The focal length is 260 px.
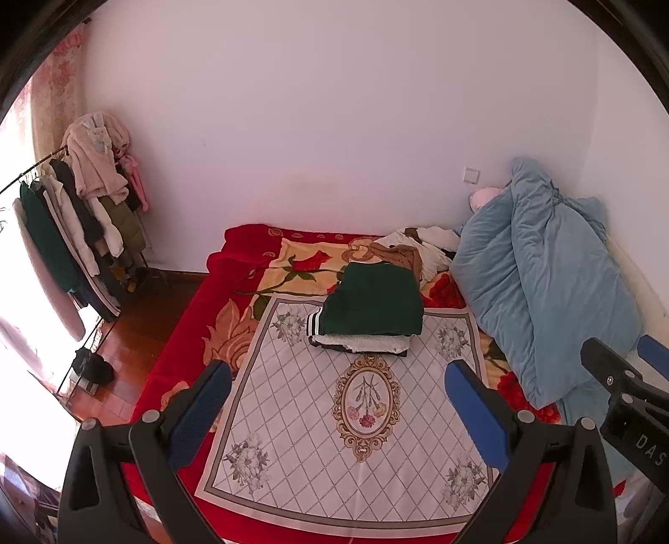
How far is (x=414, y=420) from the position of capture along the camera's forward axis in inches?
24.52

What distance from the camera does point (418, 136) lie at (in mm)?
1031

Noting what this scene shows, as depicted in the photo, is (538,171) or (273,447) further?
(538,171)

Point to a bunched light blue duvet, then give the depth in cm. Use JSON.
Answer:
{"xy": [541, 277], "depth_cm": 74.8}

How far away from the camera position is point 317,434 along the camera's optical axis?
0.593 metres

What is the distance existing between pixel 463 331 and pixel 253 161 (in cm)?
123.2

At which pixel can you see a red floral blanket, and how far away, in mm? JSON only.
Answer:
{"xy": [196, 332], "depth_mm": 876}

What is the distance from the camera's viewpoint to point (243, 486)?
45.2 cm

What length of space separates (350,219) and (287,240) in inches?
13.75

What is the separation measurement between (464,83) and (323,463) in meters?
1.481

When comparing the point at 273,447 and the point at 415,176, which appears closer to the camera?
the point at 273,447

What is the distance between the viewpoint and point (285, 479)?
483mm

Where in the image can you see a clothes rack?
(69,227)

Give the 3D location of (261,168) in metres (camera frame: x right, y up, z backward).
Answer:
(-0.370, 0.529, -1.210)

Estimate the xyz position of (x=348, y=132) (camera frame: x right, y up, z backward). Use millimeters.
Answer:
(63, 638, -1065)

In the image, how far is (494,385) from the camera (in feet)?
2.320

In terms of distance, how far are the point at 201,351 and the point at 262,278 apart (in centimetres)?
43.6

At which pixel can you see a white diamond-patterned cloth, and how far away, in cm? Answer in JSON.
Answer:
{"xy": [333, 424], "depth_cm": 62.1}

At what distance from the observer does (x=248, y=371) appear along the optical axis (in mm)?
750

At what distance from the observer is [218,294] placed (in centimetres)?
104.2
